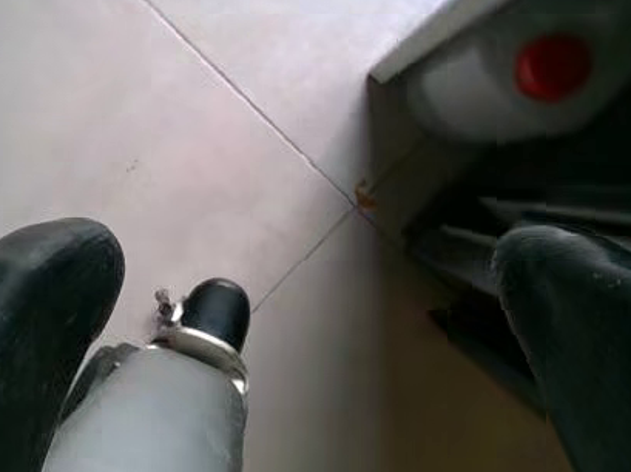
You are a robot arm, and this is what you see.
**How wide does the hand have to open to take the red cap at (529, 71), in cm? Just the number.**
4.5

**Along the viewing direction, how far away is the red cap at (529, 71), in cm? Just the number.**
39.7

